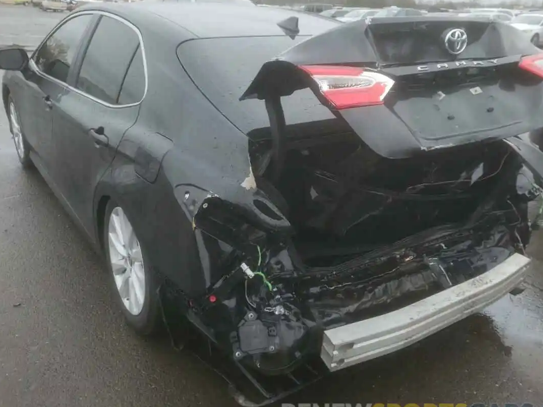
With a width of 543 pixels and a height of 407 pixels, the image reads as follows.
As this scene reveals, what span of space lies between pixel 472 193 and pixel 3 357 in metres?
2.61

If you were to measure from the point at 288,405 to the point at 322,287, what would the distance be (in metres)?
0.65

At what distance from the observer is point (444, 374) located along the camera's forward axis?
2652 millimetres

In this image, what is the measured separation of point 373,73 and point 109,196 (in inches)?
61.4

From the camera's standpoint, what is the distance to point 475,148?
8.03 feet

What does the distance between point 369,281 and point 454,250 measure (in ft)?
1.79

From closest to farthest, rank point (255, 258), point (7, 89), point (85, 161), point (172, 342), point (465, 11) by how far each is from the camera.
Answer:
point (255, 258), point (172, 342), point (85, 161), point (7, 89), point (465, 11)

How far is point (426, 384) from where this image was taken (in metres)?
2.58

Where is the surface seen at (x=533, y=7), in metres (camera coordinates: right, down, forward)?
(33.12, -24.80, 64.00)

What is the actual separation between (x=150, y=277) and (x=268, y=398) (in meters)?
0.79

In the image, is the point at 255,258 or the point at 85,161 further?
the point at 85,161

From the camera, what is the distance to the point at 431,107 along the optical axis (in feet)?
6.50

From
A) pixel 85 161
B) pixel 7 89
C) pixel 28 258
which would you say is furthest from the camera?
pixel 7 89

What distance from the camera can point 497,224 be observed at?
274 centimetres

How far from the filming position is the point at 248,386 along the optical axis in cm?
230

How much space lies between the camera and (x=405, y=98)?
1.95 meters

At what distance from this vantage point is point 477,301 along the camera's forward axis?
2.32 m

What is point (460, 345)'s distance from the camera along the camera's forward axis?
2.86 meters

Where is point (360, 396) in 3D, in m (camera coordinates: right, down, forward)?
(0.43, 0.93, 2.50)

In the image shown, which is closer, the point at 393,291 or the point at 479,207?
the point at 393,291

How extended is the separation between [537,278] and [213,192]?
2634 millimetres

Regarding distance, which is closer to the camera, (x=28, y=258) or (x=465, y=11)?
(x=28, y=258)

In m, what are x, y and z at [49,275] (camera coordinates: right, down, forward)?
(-1.45, 0.47, 3.44)
